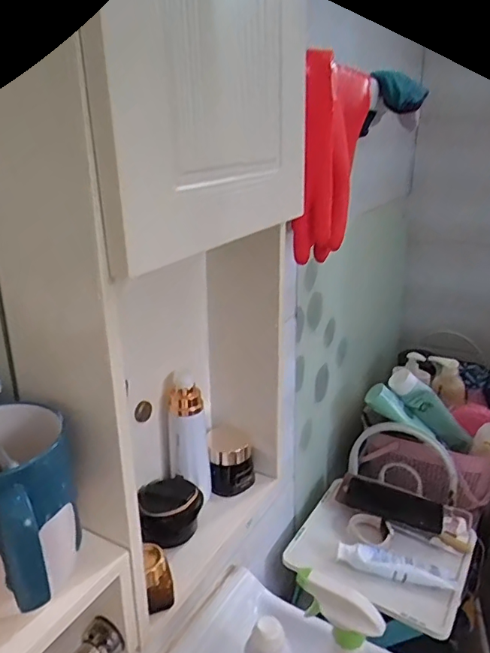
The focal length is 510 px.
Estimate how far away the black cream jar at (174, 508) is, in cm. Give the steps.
Edge pixels: (169, 477), (168, 549)
Real size ≈ 6.9 cm
Size in pixels = √((169 - 168)² + (549 - 477)²) = 72 px
Depth = focal length · real size / size in pixels = 510 · 6.9 / 72 = 48.9 cm
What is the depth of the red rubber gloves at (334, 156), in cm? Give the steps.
Edge pixels: (323, 50), (305, 264)
Real size ≈ 25.0 cm
Size in pixels = √((323 - 305)² + (264 - 50)²) = 215 px
Depth = focal length · real size / size in pixels = 510 · 25.0 / 215 = 59.3 cm
